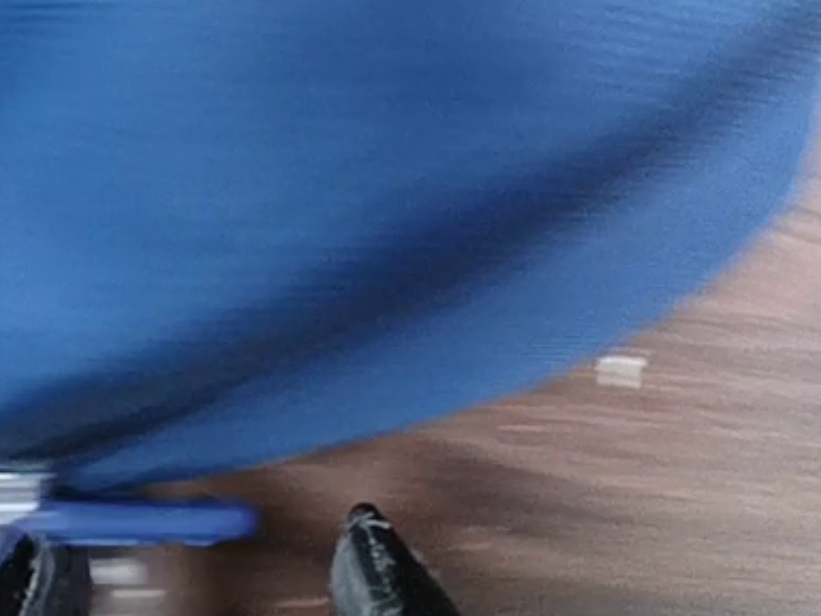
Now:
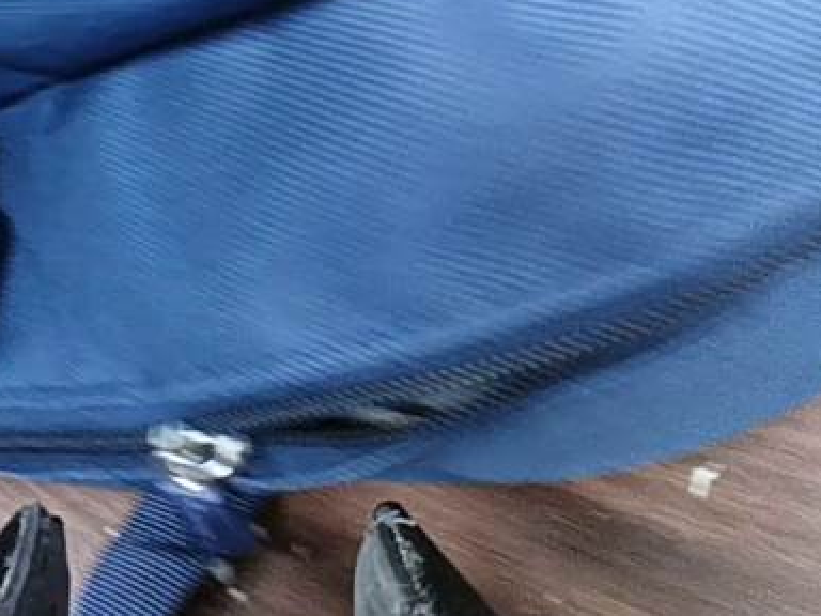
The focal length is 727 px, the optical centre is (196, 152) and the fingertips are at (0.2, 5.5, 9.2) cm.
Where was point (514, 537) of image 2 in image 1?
[444, 468]
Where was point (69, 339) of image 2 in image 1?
out of view
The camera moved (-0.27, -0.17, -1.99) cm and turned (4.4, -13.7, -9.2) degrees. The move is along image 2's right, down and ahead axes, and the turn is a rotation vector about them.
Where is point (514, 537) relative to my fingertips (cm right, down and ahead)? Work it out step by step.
Match in image 1: (444, 468)
Lens distortion: too large to triangulate
Depth by eye: about 11.9 cm
Right of the camera: about 6.2 cm
Down from the camera: about 7.6 cm
From the fingertips = (right, down, depth) - fingertips = (6.2, 7.6, 11.9) - (0.2, 5.5, 9.2) = (6.0, 2.1, 2.7) cm
Would the fingertips close on that exact spot? no
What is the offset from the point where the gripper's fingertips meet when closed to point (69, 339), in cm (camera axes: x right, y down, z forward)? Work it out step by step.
Match in image 1: out of view, so can't triangulate
Depth by eye: about 11.0 cm
Right of the camera = (x - centre x) * depth / focal length = (69 - 196) * 11.0 / 727 = -1.9 cm
Down from the camera = (y - centre y) * depth / focal length = (339 - 152) * 11.0 / 727 = 2.8 cm
From the fingertips = (right, down, depth) - fingertips = (-1.9, 2.8, 11.0) - (0.2, 5.5, 9.2) = (-2.1, -2.7, 1.8) cm
Would the fingertips close on that exact spot? no
